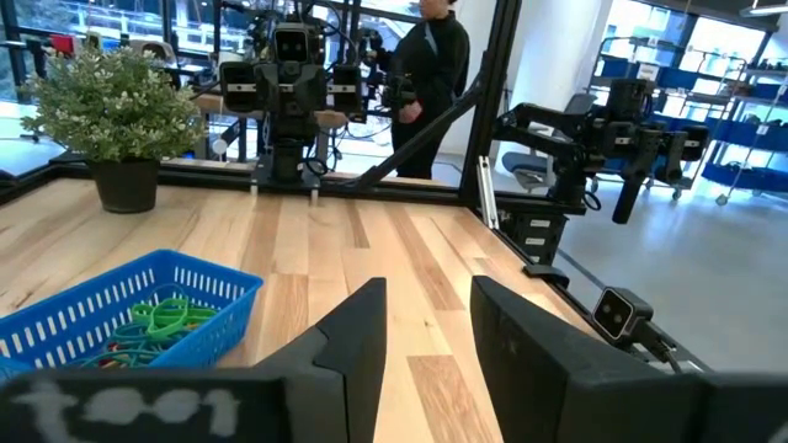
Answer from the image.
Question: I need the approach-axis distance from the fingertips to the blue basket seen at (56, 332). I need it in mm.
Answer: It's 148 millimetres.

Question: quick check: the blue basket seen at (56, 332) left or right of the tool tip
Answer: Left, no doubt.

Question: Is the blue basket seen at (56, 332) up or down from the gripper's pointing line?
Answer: It's down.

